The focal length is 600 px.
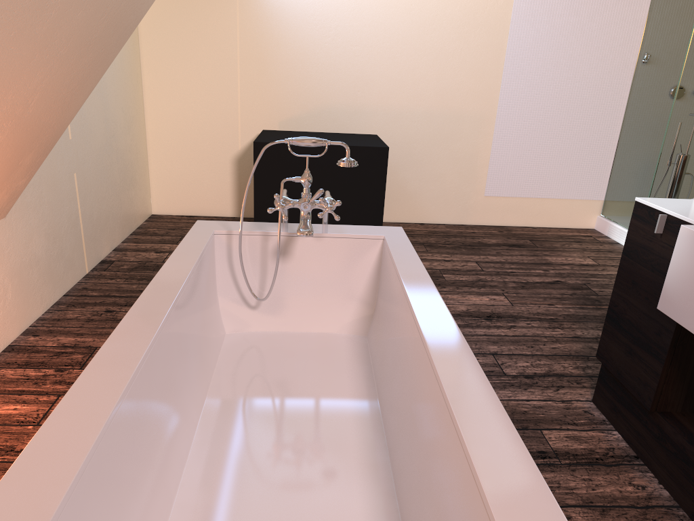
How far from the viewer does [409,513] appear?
1336 mm

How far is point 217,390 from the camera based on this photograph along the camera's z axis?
1.84 m

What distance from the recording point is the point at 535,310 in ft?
11.2

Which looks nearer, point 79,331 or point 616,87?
point 79,331

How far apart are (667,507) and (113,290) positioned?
285 centimetres

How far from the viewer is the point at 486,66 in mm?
4811

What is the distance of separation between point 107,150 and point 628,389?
11.1 feet

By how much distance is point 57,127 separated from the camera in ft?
7.79

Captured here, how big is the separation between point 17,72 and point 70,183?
1.74 meters

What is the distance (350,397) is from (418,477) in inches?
21.1

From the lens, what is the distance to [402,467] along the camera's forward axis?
1.46 meters

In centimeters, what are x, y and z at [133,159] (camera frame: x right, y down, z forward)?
(-161, -94, 453)

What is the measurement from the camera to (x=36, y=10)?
154 centimetres

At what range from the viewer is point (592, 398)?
8.17 ft

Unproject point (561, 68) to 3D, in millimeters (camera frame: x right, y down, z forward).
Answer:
(1728, -1736, 4837)

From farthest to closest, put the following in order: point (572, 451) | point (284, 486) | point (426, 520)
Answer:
point (572, 451), point (284, 486), point (426, 520)

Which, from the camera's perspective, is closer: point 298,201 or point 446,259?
point 298,201

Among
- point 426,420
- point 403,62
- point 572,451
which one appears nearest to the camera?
point 426,420

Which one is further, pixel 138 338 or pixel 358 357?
pixel 358 357

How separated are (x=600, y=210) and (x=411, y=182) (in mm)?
1717

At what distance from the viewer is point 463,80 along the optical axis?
15.9 feet

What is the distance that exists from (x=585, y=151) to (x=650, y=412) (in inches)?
140

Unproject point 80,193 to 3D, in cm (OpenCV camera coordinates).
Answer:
(-155, -53, 349)
